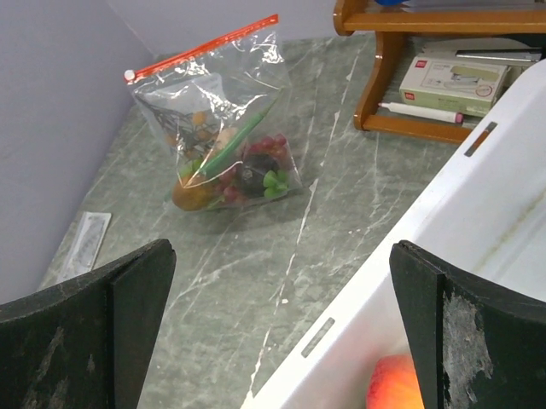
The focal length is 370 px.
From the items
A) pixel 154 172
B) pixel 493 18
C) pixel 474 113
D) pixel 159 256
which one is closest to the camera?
pixel 159 256

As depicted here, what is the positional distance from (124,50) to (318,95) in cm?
50.0

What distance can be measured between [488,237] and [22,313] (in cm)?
39.1

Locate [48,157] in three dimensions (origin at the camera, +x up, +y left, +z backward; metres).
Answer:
(0.091, 0.431, -0.731)

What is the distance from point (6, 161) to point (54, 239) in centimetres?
17.1

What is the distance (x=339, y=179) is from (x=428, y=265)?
0.41 meters

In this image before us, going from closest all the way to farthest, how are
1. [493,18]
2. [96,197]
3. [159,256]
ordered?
[159,256], [493,18], [96,197]

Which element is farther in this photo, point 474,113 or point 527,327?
point 474,113

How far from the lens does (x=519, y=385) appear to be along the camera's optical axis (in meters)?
0.06

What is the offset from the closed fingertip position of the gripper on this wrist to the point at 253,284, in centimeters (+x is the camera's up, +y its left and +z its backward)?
(-9.0, 2.9, -35.6)

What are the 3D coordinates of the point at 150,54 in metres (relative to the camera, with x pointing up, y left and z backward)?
(0.358, 0.290, -0.892)

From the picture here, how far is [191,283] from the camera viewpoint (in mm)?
556

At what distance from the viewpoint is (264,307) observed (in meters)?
0.48

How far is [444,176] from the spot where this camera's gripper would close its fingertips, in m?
0.20

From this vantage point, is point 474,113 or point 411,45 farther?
point 411,45

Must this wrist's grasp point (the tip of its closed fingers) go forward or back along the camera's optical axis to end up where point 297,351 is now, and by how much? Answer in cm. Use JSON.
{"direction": "forward", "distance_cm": 14.4}

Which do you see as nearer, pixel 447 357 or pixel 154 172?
pixel 447 357

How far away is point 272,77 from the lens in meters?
0.52

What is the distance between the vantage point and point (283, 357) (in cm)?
44.5

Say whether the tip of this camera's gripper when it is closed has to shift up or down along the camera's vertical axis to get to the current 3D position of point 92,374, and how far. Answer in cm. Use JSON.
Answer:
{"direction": "down", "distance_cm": 2.4}

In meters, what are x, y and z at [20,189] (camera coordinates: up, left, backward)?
(0.027, 0.460, -0.700)

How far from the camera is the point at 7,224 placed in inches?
27.07

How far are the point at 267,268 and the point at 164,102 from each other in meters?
0.29

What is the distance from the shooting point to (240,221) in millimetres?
560

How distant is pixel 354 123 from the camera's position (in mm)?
501

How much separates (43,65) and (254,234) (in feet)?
1.73

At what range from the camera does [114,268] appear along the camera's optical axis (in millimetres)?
115
